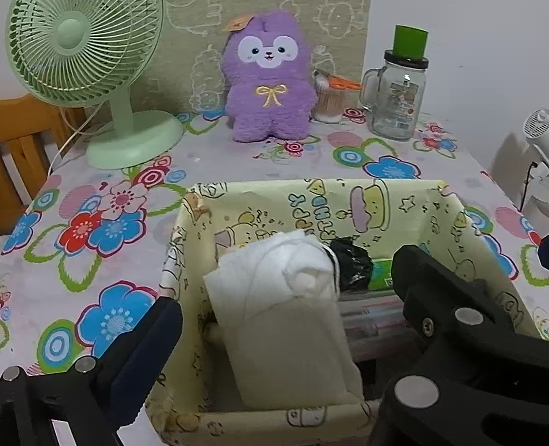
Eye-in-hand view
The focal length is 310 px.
What's the distance from my viewpoint to the white rolled cloth located at [285, 303], in centimeters?
12.8
Check which of point [121, 297] and point [489, 276] is farther from the camera.
point [121, 297]
In three-dimensional space, how far apart are point [272, 336] and the white rolled cloth located at [285, 303], in centimeters?
1.8
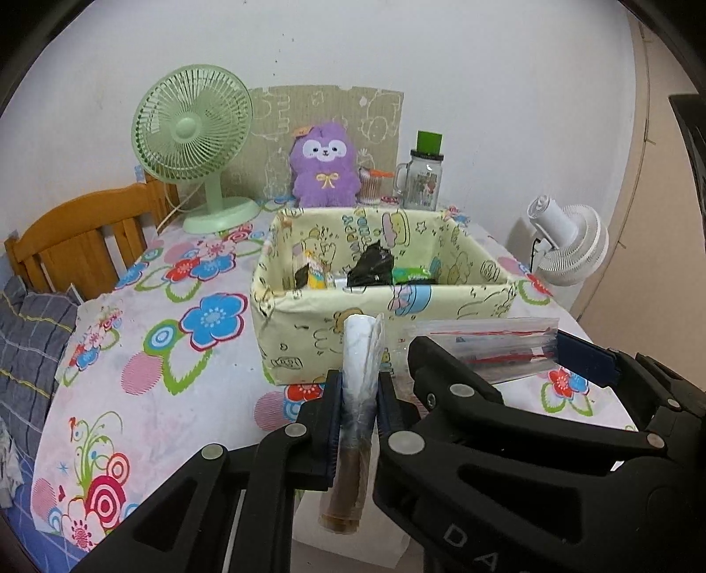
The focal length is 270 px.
What's the distance from my viewpoint to point [283, 156], in centimeters?
54.3
Check which of point [512, 270] and the thin wrapped roll located at [361, 366] is farther from the camera.
point [512, 270]
In three-dimensional space, how far apart are point [212, 164] and point [512, 270], in centimeters?
53.2
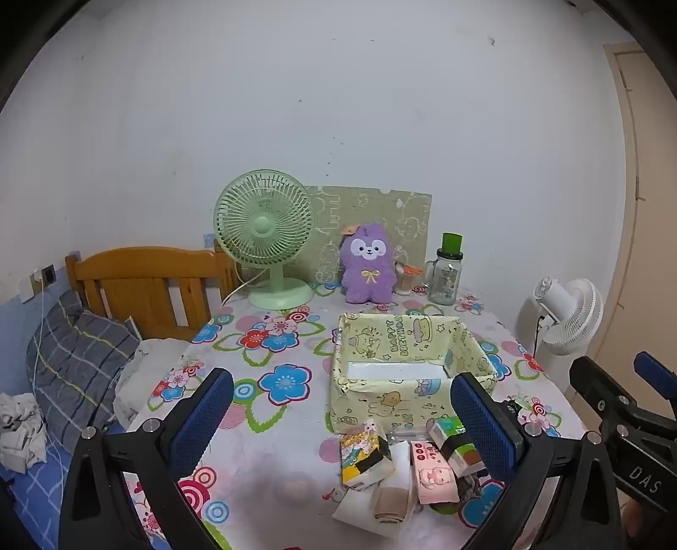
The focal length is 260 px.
What's the distance from my viewpoint to the yellow cartoon-print paper box located at [406, 364], in centimeters?
40.9
Check which of point [383, 123] and point [276, 449] is farther from the camera.
point [383, 123]
In three-dimensional space, how far apart are the yellow cartoon-print paper box located at [406, 364] and point [363, 493], in centimeters?
23.9
